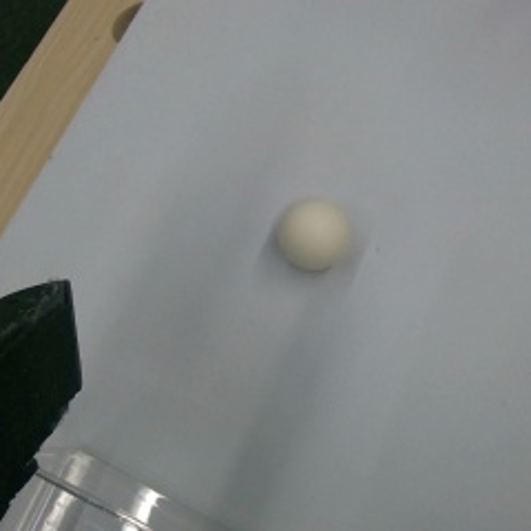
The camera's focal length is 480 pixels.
Can the hand, opened 2 cm, get around the white ball? Answer in JSON.
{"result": false}
What's the depth to the white ball, in centimetres? Answer in JSON.
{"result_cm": 25.6}
